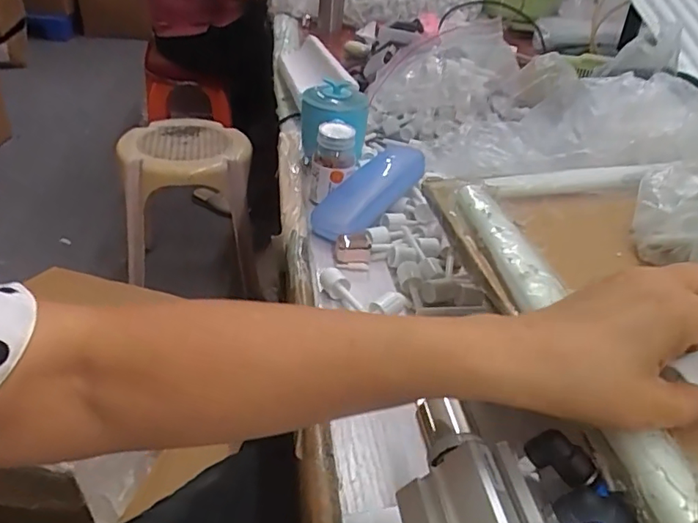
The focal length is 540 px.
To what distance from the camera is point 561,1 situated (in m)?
1.515

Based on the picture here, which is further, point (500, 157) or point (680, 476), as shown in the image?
point (500, 157)

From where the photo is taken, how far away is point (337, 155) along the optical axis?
556 mm

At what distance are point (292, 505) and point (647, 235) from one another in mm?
346

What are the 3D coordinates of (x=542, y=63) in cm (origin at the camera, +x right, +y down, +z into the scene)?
(23.5, -24.1, 65.0)

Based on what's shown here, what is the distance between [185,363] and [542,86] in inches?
23.26

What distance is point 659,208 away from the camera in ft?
1.135

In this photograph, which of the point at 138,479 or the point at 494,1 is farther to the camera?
the point at 494,1

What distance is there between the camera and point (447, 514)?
0.234 meters

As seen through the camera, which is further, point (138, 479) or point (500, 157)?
point (138, 479)

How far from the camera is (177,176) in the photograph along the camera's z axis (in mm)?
1286

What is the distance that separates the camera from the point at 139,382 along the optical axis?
226 millimetres

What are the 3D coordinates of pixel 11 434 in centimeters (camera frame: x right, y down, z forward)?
(-13.9, 7.1, 22.1)

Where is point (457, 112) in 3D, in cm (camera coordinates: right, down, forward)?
(14.3, -19.6, 70.3)

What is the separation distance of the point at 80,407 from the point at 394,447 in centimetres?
19.8

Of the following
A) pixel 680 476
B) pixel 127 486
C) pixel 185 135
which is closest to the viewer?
pixel 680 476

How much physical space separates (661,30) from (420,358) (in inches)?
21.86

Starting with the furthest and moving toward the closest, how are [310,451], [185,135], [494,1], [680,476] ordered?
[185,135]
[494,1]
[310,451]
[680,476]

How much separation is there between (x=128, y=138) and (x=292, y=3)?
670 millimetres

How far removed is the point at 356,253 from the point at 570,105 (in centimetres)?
26.3

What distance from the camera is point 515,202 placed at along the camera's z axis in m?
0.413

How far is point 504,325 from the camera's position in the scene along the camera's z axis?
0.730 feet

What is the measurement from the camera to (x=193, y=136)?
1.443 metres
